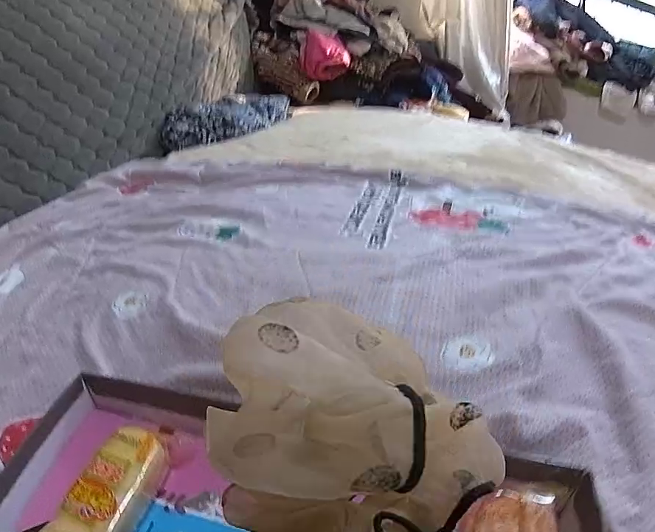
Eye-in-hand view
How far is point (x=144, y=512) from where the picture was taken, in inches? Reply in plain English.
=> From the lens, point (x=144, y=512) is about 7.6 in away.
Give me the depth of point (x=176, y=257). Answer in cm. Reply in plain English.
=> Seen from the camera, point (x=176, y=257) lies at a depth of 42.8 cm.
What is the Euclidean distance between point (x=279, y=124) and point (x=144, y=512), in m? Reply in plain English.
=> Going straight from point (x=279, y=124) to point (x=144, y=512) covers 1.110 m.
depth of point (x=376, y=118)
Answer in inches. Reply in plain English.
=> The distance from the camera to point (x=376, y=118) is 49.4 in.
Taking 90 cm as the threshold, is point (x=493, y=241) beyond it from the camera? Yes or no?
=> No
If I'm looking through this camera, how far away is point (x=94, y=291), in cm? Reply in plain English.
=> Along the camera's viewing axis, point (x=94, y=291) is 38.7 cm out.
